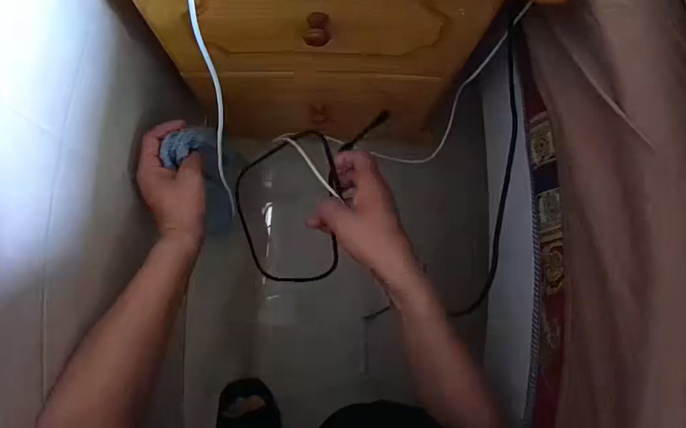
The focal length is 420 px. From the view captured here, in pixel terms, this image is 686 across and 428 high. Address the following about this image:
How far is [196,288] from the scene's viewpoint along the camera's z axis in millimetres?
658

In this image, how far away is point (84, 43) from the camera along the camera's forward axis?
0.292 m

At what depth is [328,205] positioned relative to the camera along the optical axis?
0.405 m

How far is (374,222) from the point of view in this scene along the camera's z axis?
0.383 meters

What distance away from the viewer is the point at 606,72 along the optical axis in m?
0.237

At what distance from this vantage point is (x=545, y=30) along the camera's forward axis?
1.001ft

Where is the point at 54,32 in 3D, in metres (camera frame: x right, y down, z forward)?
(-0.227, -0.138, 0.246)

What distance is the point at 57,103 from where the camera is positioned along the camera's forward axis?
0.269m

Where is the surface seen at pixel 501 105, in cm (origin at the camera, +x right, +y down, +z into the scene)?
(22.0, -14.0, 52.6)

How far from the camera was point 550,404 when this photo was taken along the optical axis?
317 mm

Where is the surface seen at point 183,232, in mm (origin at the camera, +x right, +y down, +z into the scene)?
(-156, 21, 390)

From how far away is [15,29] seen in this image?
8.18 inches
